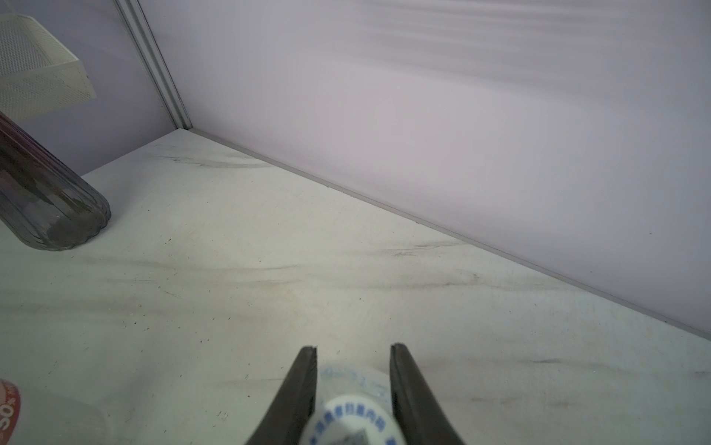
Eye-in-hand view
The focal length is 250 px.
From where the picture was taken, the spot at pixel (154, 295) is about 32 cm away.
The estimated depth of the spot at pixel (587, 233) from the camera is 31 cm.
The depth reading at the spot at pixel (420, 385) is 7 cm.
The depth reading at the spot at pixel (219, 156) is 53 cm.
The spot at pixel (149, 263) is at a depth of 35 cm.
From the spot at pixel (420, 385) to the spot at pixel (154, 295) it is 37 cm.
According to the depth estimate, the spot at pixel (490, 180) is 33 cm from the camera.
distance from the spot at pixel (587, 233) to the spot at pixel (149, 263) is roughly 58 cm
